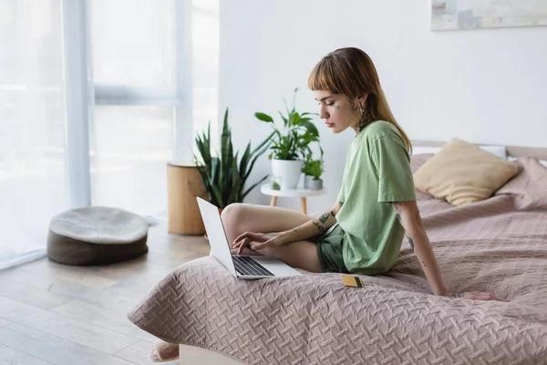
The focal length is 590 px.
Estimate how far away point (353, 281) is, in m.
1.574
